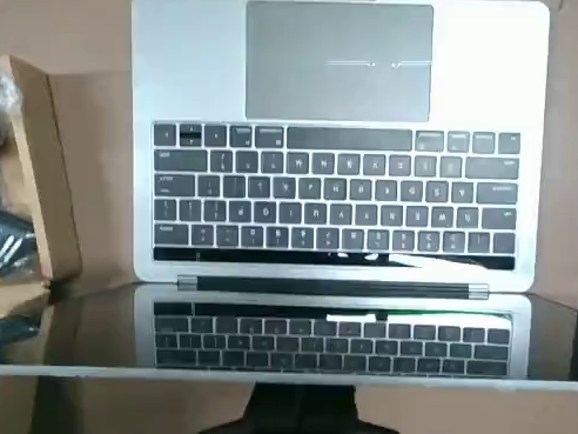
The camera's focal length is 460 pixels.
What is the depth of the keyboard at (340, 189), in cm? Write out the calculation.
Physical span ≈ 27.2 cm
Edges: (154, 184), (517, 194)
Apparent span = √((517 − 154)² + (194 − 184)²) = 363 px
Distance = focal length × physical span ÷ apparent span = 460 × 27.2 ÷ 363 = 34.5 cm
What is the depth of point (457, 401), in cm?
35.7
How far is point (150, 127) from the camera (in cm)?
33.8
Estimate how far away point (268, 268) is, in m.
0.345
